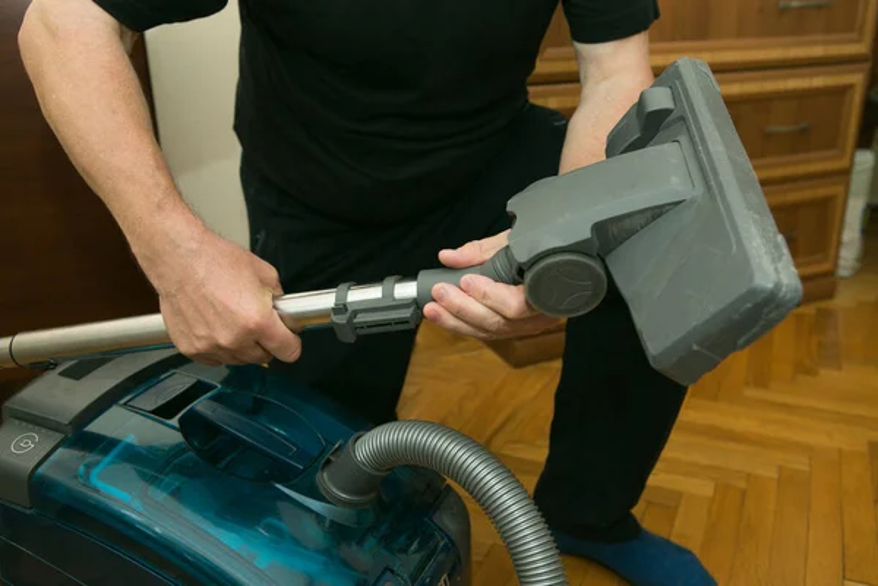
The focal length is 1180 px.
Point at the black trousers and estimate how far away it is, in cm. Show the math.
Location: (378, 365)
Edges: (242, 163), (654, 462)
Apparent size = sqrt((654 - 242)^2 + (462 - 163)^2) = 509 px
Actual size ≈ 47.6 cm
Distance = focal length * actual size / apparent size = 1180 * 47.6 / 509 = 110.3 cm
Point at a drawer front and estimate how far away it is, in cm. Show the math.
Location: (776, 117)
Edges: (530, 94), (858, 123)
Apparent size = sqrt((858 - 530)^2 + (123 - 94)^2) = 329 px
Actual size ≈ 47.5 cm
Distance = focal length * actual size / apparent size = 1180 * 47.5 / 329 = 170.4 cm
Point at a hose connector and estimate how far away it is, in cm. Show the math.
Location: (349, 478)
Edges: (338, 451), (362, 507)
Apparent size = sqrt((362 - 338)^2 + (507 - 451)^2) = 61 px
Actual size ≈ 4.5 cm
Distance = focal length * actual size / apparent size = 1180 * 4.5 / 61 = 87.0 cm
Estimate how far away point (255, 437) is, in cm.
92.9
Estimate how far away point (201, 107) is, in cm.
146.5
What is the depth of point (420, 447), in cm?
84.1
